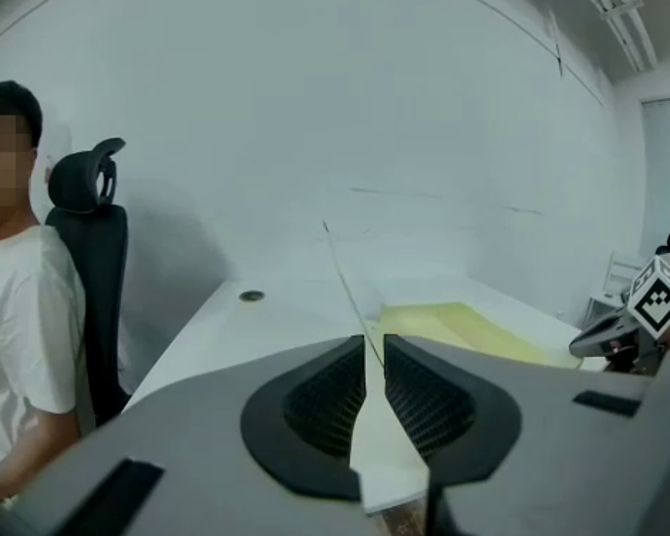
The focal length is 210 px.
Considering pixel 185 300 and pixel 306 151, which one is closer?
pixel 306 151

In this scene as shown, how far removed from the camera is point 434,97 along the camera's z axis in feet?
1.854

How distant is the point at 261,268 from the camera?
67.9cm

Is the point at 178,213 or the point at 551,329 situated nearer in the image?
the point at 551,329

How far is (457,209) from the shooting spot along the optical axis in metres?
0.703

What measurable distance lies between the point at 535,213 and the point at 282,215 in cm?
116.1

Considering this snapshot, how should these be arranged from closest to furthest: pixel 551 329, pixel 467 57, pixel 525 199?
1. pixel 551 329
2. pixel 467 57
3. pixel 525 199

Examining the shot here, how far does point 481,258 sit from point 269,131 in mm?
931

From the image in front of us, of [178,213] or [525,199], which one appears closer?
[178,213]

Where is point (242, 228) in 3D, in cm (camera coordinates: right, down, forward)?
(-28.4, -11.4, 63.7)

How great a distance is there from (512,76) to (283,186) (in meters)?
1.164

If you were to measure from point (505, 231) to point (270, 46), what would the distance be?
1.172 meters

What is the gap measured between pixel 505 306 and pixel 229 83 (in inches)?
42.91

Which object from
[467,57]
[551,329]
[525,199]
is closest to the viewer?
[551,329]

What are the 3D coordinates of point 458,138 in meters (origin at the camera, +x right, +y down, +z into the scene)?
(0.455, -0.480, 0.622)

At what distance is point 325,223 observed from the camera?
0.661 meters

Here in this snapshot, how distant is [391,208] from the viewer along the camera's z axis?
672mm

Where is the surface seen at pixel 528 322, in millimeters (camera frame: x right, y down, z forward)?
(498, 167, 432)

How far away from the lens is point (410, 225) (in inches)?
27.45

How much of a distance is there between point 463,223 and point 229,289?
0.836 metres

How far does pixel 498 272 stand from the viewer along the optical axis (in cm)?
81.9

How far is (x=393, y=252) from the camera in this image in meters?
0.717

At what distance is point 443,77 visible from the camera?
0.540m
